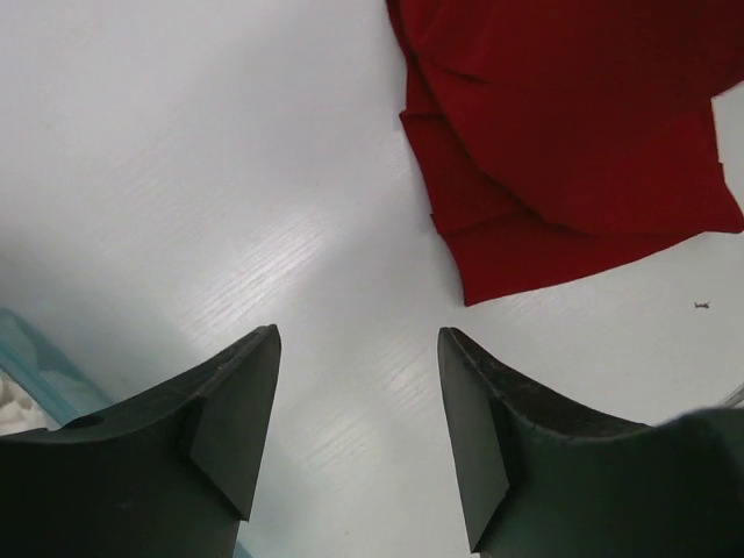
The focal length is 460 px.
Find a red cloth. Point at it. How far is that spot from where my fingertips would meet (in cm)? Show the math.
Where the fingertips would meet: pixel (357, 335), depth ~ 14.9 cm
Red cloth: pixel (543, 200), depth ~ 29.1 cm
Ahead = object depth - fingertip depth = 29.1 - 14.9 = 14.2 cm
Right of the fingertips ~ 11.4 cm
Down from the fingertips ~ -7.1 cm
Distance = sqrt(ahead**2 + right**2 + down**2) = sqrt(14.2**2 + 11.4**2 + (-7.1)**2) = 19.5 cm
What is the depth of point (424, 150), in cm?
31.2
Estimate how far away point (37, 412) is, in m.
0.244
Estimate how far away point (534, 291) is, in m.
0.331
